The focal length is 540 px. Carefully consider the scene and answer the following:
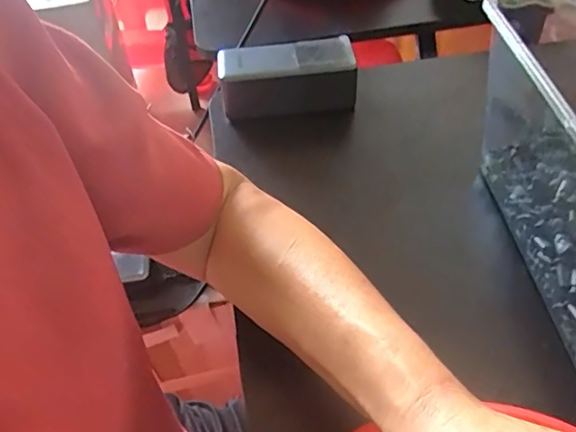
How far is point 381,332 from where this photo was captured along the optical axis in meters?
0.244

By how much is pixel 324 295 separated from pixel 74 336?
0.398 ft

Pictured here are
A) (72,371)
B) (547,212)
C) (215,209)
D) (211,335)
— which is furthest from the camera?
(211,335)

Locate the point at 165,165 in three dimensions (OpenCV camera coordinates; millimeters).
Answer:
(-71, -29, 311)

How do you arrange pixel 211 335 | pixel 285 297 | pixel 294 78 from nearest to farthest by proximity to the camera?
pixel 285 297 → pixel 294 78 → pixel 211 335

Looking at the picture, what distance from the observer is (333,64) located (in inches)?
19.92

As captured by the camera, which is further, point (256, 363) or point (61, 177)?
point (256, 363)

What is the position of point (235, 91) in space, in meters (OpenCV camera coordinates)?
(-0.049, -0.117, 0.508)

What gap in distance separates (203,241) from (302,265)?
8.9cm

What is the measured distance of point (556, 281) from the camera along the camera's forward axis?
1.146 feet

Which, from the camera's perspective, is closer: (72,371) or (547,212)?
(72,371)

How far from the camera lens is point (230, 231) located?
0.333 meters

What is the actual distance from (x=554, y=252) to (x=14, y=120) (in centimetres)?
32.1

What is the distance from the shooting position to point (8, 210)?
0.228m

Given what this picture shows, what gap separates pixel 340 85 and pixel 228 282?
0.255m

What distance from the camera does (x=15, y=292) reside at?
0.739 feet

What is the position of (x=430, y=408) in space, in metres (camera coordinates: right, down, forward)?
(0.054, 0.073, 0.205)

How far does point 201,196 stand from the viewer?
32.8 cm

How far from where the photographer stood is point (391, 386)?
22.2 centimetres

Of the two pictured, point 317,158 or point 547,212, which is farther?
point 317,158

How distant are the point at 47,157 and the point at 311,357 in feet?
0.524

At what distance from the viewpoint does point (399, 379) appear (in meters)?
0.220
